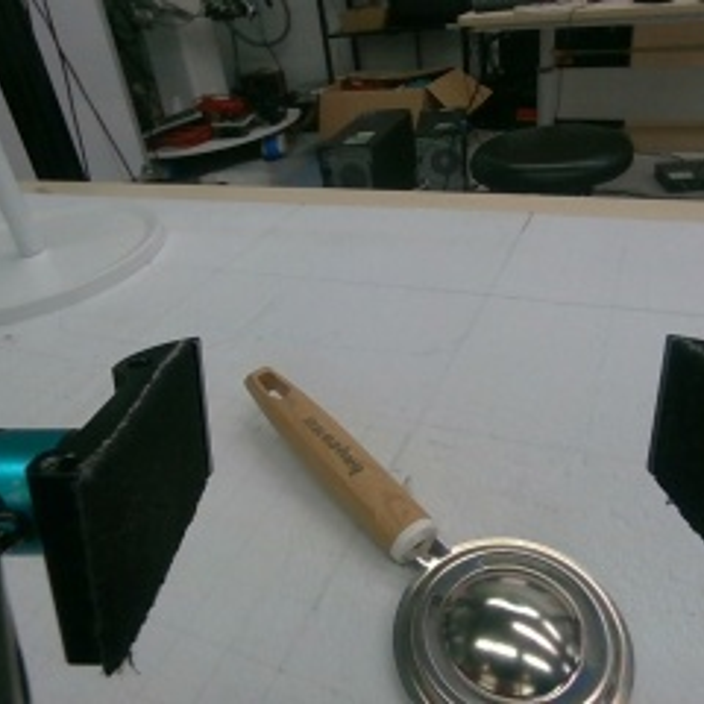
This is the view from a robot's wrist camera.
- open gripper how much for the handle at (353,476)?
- The handle at (353,476): about 21 mm.
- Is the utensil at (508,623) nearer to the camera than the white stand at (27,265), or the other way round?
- Closer: the utensil
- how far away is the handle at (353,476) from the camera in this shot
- Approximately 244 mm.
